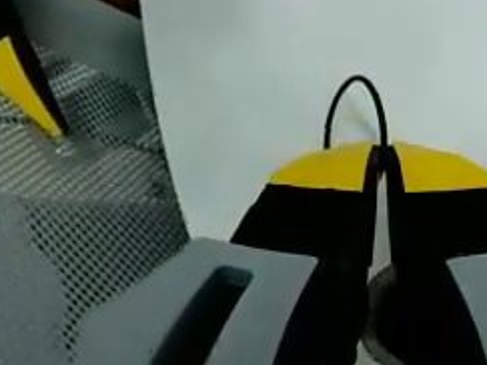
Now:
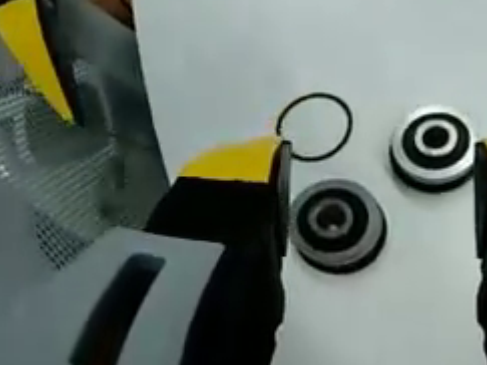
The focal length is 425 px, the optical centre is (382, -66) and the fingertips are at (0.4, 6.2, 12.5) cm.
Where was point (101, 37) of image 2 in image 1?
[97, 31]
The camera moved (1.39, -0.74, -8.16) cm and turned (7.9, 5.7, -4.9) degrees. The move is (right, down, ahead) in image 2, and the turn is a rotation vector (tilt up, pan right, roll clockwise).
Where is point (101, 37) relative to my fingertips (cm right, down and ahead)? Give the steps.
Same point in image 1: (97, 31)
Lens distortion: large, but it has little effect on this depth
Corrected for the turn = (97, 31) rotated by (-7.9, -5.7, 4.9) degrees = (6, 75)
Shift in x = 6 - 101 = -95 px
Pixels from centre = 6 - 382 = -376 px
Depth = (focal length * move right - pixels from centre * move ahead) / shift = (425 * 1.39 - (-376) * (-8.16)) / (-95) = (590.75 - 3068.16) / (-95) = -2477.41 / (-95) = 26.1 cm
Right of the camera ~ -21.0 cm
Down from the camera ~ 7.6 cm
From the fingertips = (right, down, depth) - fingertips = (-21.0, 7.6, 26.1) - (0.4, 6.2, 12.5) = (-21.4, 1.4, 13.6) cm
Would the fingertips close on that exact spot? no
